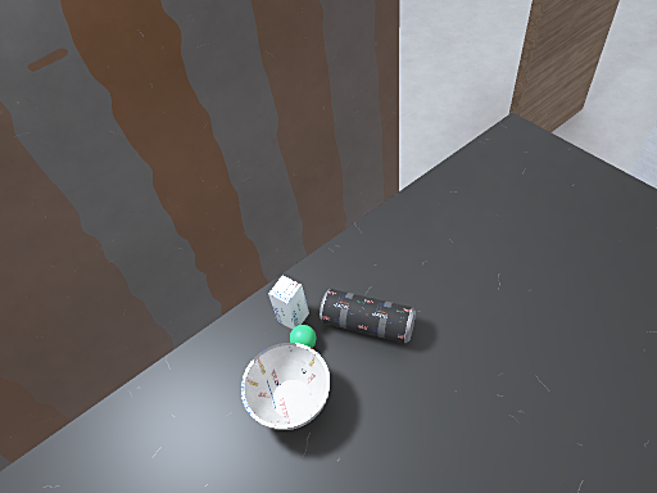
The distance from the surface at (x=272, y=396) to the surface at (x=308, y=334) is 10cm.
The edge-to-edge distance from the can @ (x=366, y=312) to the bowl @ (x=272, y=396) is 6cm.
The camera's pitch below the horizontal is 52 degrees.
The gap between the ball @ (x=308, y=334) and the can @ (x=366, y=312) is 2cm.
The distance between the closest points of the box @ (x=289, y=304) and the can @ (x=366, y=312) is 3cm.
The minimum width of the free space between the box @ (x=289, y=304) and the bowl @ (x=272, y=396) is 5cm.
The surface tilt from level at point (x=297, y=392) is 0 degrees.
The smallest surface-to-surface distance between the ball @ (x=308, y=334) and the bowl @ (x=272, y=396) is 2cm.
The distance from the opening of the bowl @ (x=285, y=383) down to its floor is 5cm.
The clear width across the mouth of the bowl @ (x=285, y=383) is 11cm.
